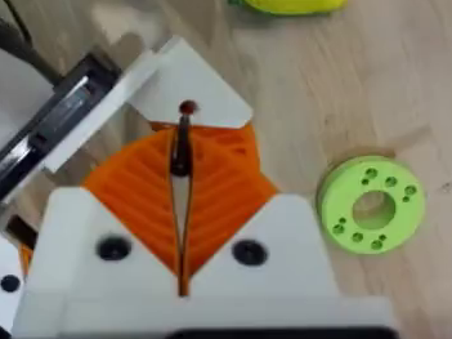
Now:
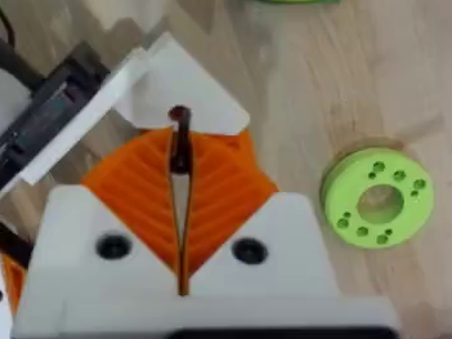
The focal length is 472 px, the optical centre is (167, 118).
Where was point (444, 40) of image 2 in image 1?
[430, 53]
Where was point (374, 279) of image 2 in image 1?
[369, 285]
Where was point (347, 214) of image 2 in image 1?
[342, 220]
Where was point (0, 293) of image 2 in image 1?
[18, 281]
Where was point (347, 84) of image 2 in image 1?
[339, 94]
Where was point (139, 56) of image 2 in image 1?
[150, 56]
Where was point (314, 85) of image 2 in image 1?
[309, 95]
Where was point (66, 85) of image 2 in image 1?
[86, 79]
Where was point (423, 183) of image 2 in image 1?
[413, 189]
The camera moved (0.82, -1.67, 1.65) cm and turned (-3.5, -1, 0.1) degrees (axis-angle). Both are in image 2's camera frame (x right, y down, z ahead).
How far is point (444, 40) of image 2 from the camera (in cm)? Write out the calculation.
Same point in image 1: (430, 53)
Lens distortion: small
Corrected for the turn = (430, 53) rotated by (3.5, 1, -0.1) degrees = (444, 22)
Parallax in y = 22 - 40 = -18 px
Pixels from centre = 22 - 118 = -96 px
Depth = (focal length * move down - pixels from centre * move ahead) / parallax = (472 * (-1.67) - (-96) * 1.65) / (-18) = (-788.24 - (-158.4)) / (-18) = -629.84 / (-18) = 35.0 cm
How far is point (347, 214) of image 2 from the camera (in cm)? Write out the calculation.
Same point in image 1: (342, 220)
Lens distortion: small
Corrected for the turn = (342, 220) rotated by (3.5, 1, -0.1) degrees = (350, 190)
Parallax in y = 190 - 214 = -24 px
Pixels from centre = 190 - 118 = 72 px
Depth = (focal length * move down - pixels from centre * move ahead) / parallax = (472 * (-1.67) - 72 * 1.65) / (-24) = (-788.24 - 118.8) / (-24) = -907.04 / (-24) = 37.8 cm
